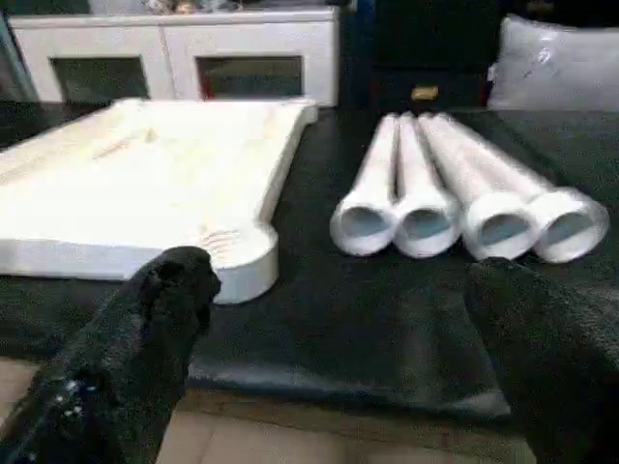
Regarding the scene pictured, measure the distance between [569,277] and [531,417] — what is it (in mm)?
277

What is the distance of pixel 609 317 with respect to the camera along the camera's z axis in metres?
0.069

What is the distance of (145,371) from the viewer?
0.066 metres

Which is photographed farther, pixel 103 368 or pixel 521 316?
pixel 521 316

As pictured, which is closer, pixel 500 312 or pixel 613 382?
pixel 613 382

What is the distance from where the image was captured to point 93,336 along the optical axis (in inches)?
2.44

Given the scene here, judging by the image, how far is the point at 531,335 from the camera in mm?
78

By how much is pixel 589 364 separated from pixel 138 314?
7.8 centimetres

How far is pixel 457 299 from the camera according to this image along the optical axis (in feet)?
0.914

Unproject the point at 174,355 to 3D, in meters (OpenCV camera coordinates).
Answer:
(-0.027, 0.025, 0.078)

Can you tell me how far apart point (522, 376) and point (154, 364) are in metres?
0.074

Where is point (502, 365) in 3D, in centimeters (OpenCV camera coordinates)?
(4.5, 3.1, 8.7)

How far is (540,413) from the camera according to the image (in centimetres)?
7.5

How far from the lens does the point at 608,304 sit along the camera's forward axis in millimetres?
271

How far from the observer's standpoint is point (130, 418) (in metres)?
0.062

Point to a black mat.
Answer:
(388, 320)

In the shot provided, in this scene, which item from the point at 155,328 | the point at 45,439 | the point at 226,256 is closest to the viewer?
the point at 45,439
